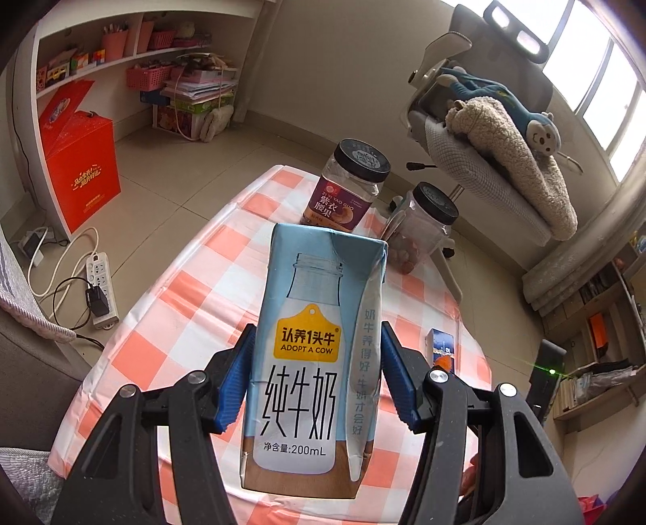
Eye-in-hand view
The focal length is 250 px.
Q: the depth at the light-blue milk carton at [319, 343], in centimeters? Round it. Tell me briefly.
A: Depth: 9 cm.
Q: the depth at the point at [250, 162], in centimeters? Round it. Tell me briefly.
A: Depth: 100 cm.
Q: the depth at the point at [231, 98], in centimeters? Round it. Tell me briefly.
A: Depth: 96 cm.
Q: the depth at the point at [475, 249], in centimeters? Round it. Tell me briefly.
A: Depth: 127 cm.
Q: the depth at the checked tablecloth at [194, 291], in centimeters? Round it. Tell me briefly.
A: Depth: 31 cm.
Q: the depth at the point at [414, 194], in centimeters? Round it. Tell me briefly.
A: Depth: 40 cm.
Q: Compute the depth of the point at [185, 264] in camera coordinates. Give it in centimeters. Round it. Tell me briefly.
A: I'd say 33 cm.
